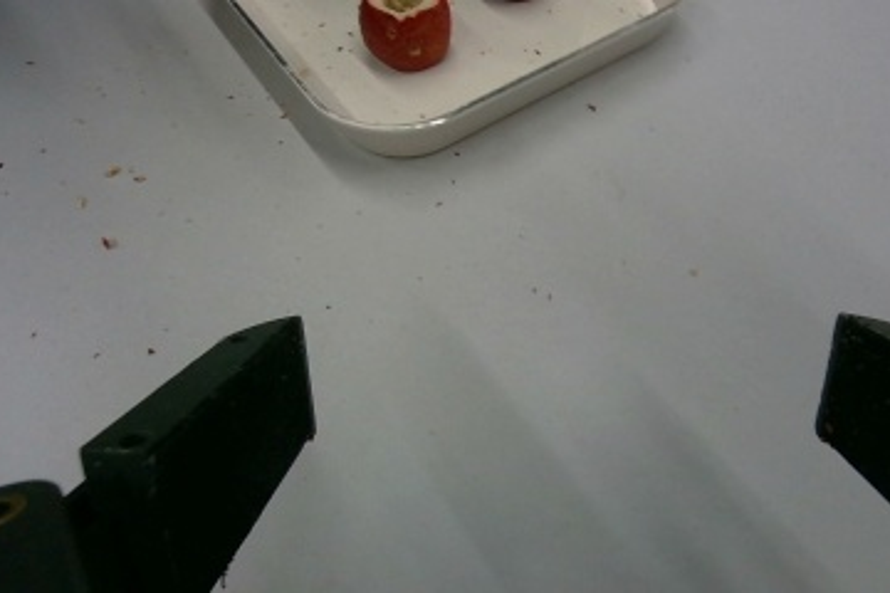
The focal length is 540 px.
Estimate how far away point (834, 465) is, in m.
0.128
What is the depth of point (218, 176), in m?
0.166
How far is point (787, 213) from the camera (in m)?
0.166
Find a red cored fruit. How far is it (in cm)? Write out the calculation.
Location: (406, 25)
Edges: (364, 35), (448, 35)
Size in pixels = 448 − 364 = 84 px
Actual size ≈ 2.8 cm
Distance = focal length × actual size ÷ size in pixels = 540 × 2.8 ÷ 84 = 18.0 cm
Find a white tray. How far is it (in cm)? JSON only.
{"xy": [530, 43], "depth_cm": 19.7}
